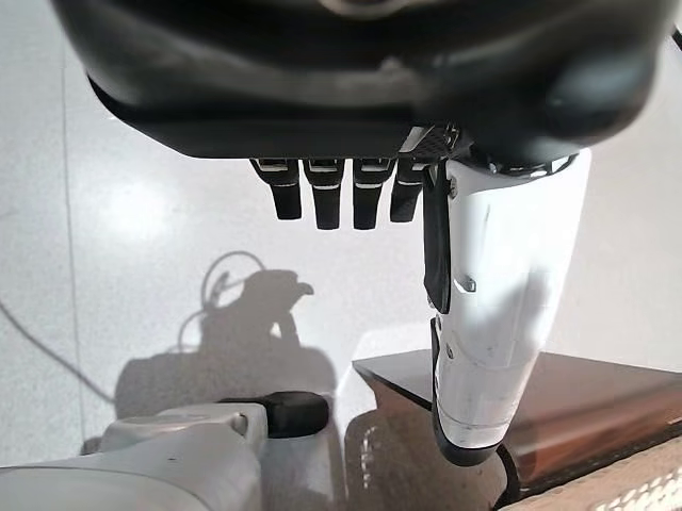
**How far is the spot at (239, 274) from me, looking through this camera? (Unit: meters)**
0.579 m

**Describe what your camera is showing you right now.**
A black robotic hand with several dark fingers and a large white and black digit hangs over a pale surface, with shadows, a white and black object at the lower left and a shiny brown object at the lower right.

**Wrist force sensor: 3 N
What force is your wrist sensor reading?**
My wrist force sensor reads 3 N.

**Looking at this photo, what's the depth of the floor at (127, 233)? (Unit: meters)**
0.552 m

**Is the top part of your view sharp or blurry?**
Blurry and out of focus

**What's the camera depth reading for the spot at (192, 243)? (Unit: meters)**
0.574 m

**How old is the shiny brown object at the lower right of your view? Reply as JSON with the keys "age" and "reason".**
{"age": null, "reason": "The age can't be told from a photo."}

